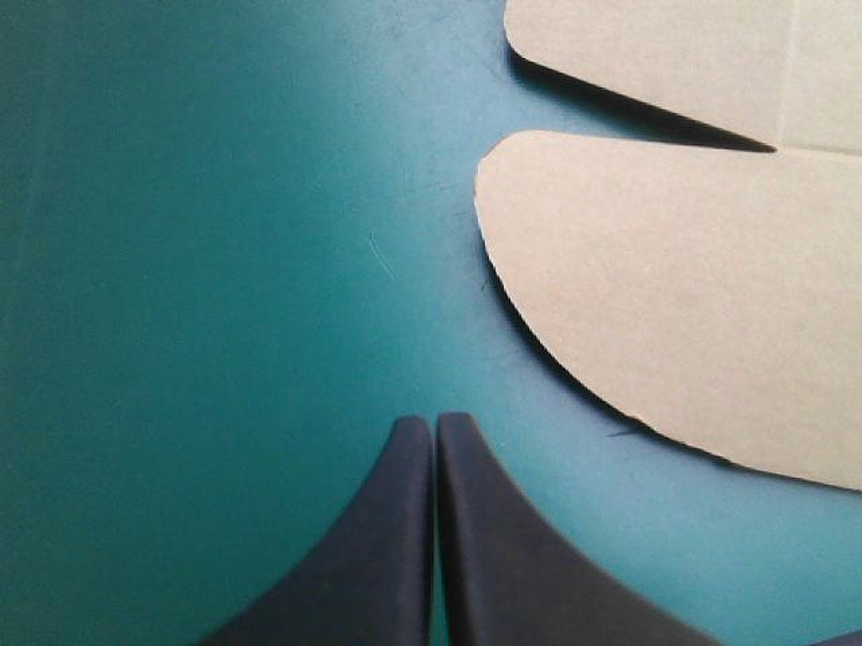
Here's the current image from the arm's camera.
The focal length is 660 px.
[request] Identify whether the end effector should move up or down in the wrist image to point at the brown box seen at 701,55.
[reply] up
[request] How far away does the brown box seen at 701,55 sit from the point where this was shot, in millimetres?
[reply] approximately 223 mm
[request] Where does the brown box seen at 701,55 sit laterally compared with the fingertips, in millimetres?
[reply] 91 mm right
